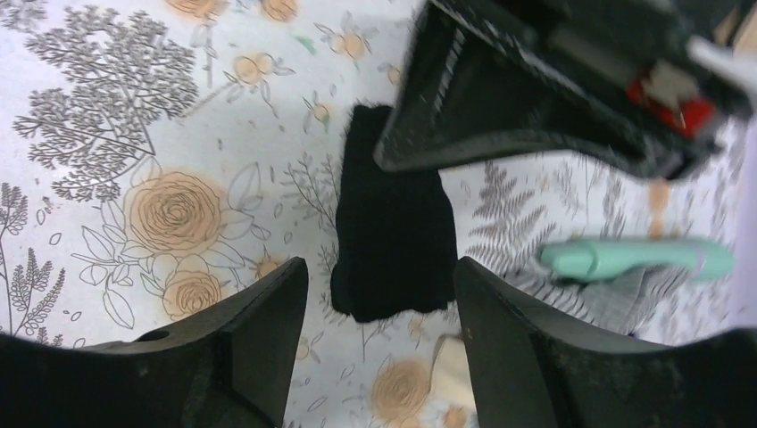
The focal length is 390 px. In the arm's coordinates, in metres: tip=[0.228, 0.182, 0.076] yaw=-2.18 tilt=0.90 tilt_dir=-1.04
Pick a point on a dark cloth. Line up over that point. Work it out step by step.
Dark cloth: pixel (395, 220)
Where the gripper would land: (319, 242)
Error right in the image ≈ 0.028 m
Error up in the image ≈ 0.014 m
Image right, in the arm's axes = (cos(yaw), sin(yaw)) = (cos(-2.18), sin(-2.18)) = (-0.572, -0.820)
Image up, in the arm's axes = (-sin(yaw), cos(yaw)) = (0.820, -0.572)
Move = error right × image right + error up × image up = 0.028 × (-0.572, -0.820) + 0.014 × (0.820, -0.572) = (-0.005, -0.031) m
New position = tip + move = (0.228, 0.182) + (-0.005, -0.031) = (0.223, 0.151) m
Distance to move = √((-0.005)² + (-0.031)²) = 0.031 m
Already lined up (within 0.02 m)? 0.031 ≥ 0.02, so no
